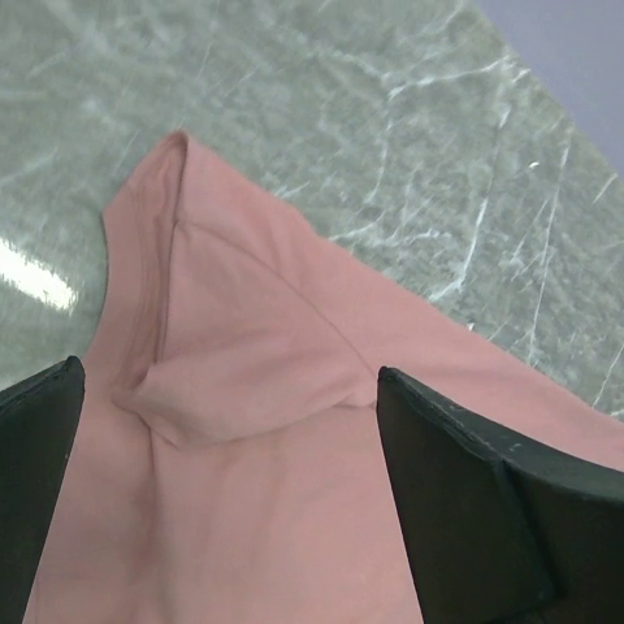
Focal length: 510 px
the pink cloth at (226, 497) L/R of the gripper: left
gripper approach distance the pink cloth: 47 millimeters
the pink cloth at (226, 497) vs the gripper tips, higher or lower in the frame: lower
